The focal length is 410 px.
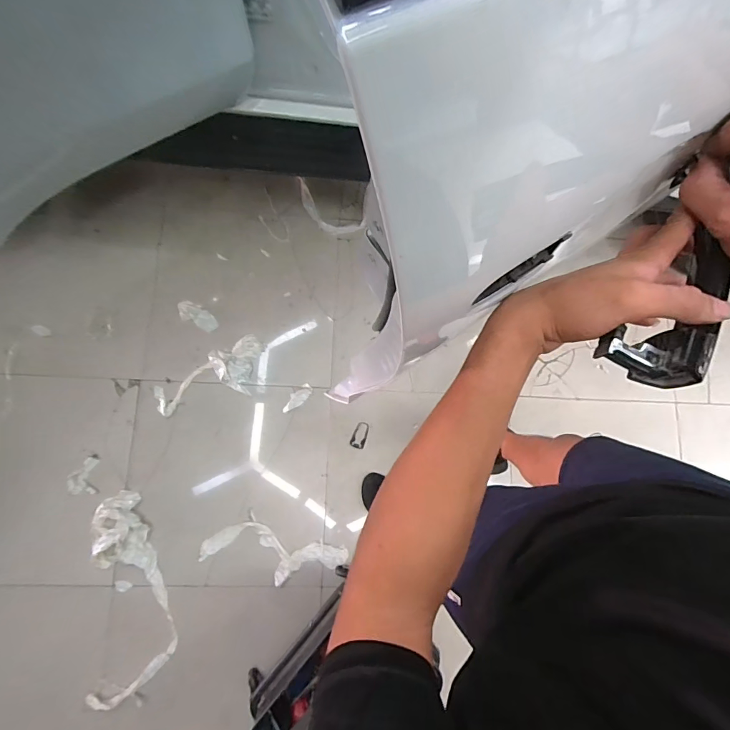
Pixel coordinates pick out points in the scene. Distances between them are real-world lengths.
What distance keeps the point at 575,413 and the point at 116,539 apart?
147.7cm

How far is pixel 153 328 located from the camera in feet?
4.099

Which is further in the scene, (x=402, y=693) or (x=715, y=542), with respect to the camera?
(x=715, y=542)

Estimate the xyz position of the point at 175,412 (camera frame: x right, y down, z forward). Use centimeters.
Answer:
(-57.5, 14.5, 123.9)

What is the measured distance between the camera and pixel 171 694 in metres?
1.200

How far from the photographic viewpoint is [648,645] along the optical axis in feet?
0.754

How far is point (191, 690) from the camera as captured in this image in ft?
3.959

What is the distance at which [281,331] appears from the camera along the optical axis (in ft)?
4.452

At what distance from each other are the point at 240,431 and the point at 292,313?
420 millimetres

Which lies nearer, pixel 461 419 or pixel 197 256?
pixel 461 419

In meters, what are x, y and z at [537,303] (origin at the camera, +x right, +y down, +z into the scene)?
(0.119, -0.042, 0.282)

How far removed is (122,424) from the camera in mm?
1249

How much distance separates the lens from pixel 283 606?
1287 mm

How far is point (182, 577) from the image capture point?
4.016 ft

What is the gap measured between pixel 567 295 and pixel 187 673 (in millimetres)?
1491

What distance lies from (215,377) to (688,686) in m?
1.254

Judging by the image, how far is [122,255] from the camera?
4.322 feet

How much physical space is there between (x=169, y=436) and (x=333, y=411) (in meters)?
0.500

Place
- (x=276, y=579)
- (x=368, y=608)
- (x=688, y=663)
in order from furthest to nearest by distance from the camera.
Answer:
1. (x=276, y=579)
2. (x=368, y=608)
3. (x=688, y=663)

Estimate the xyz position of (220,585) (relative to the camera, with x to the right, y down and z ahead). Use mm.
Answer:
(-443, 673, 1246)

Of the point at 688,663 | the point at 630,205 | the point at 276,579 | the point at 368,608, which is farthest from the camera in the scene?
the point at 276,579

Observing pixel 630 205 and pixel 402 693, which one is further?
pixel 630 205

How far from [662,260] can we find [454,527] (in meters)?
0.234
